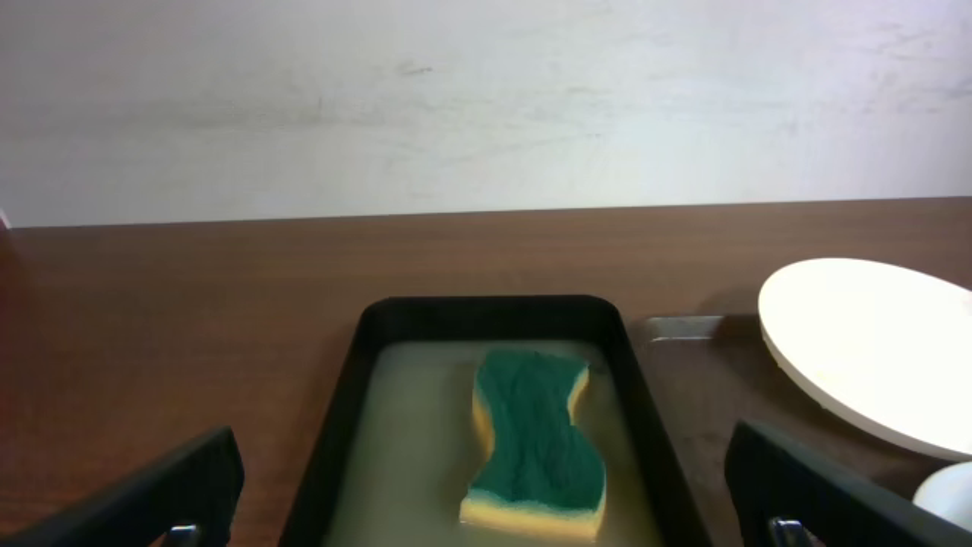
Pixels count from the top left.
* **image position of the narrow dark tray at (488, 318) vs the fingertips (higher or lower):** Higher
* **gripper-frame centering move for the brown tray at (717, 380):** Right 16.6 cm / down 15.2 cm
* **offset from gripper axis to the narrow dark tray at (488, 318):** Right 0.1 cm / down 12.6 cm
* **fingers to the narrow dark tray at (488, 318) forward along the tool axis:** 25.7 cm
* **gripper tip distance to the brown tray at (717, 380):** 30.9 cm
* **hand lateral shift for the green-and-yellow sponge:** Right 2.4 cm
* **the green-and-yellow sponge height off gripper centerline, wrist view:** Down 13.1 cm
